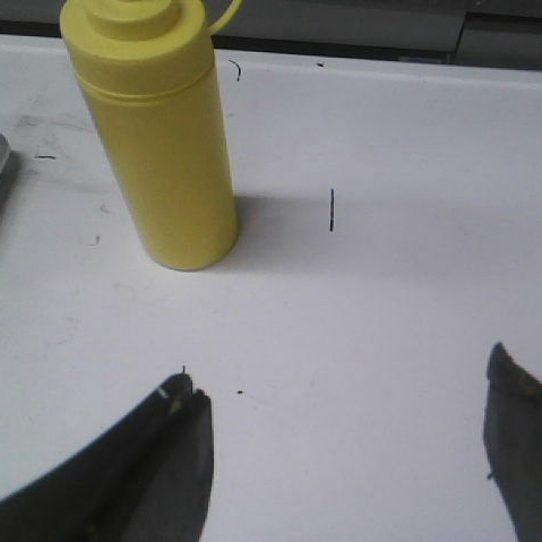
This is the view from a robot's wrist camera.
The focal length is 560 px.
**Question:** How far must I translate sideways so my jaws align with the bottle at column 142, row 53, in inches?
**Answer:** left by 3.2

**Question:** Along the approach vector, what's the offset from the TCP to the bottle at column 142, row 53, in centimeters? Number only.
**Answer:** 14.3

